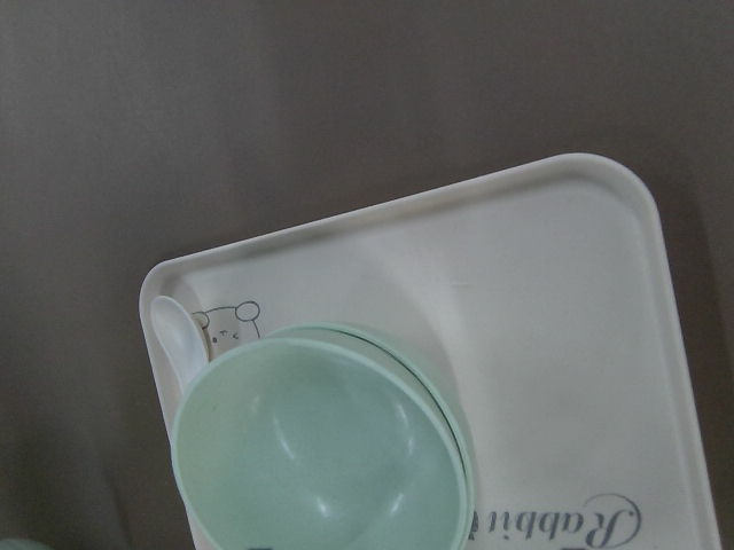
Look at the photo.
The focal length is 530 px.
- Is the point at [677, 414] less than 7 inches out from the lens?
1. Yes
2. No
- 2
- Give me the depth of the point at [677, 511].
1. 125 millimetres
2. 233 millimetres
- 2
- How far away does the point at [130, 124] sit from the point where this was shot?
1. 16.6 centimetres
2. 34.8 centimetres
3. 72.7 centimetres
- 2
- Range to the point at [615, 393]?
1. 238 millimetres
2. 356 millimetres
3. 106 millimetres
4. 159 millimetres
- 1
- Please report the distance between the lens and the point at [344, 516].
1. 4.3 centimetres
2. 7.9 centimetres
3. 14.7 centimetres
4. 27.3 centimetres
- 4
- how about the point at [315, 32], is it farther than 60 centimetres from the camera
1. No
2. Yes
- 1
